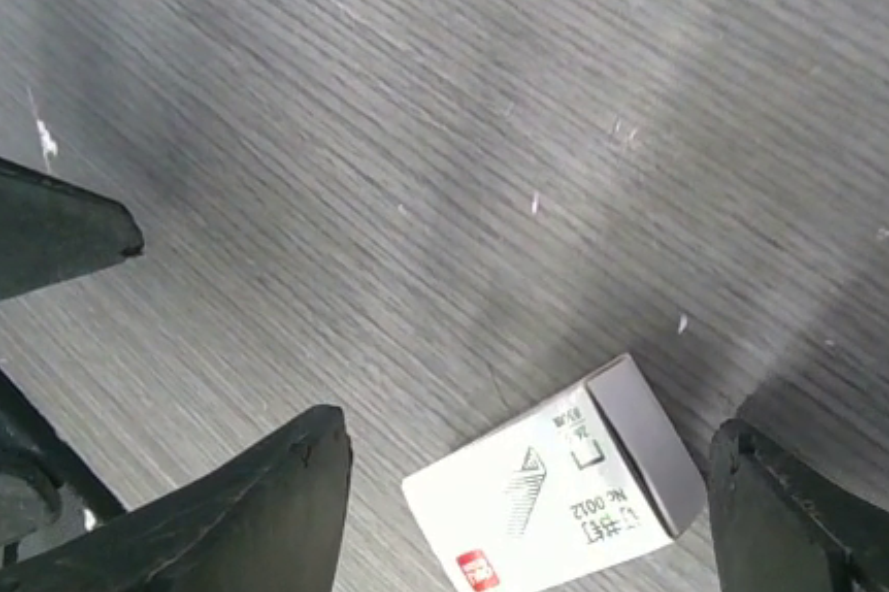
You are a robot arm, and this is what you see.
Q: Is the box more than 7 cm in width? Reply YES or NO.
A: NO
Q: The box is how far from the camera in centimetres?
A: 15.5 cm
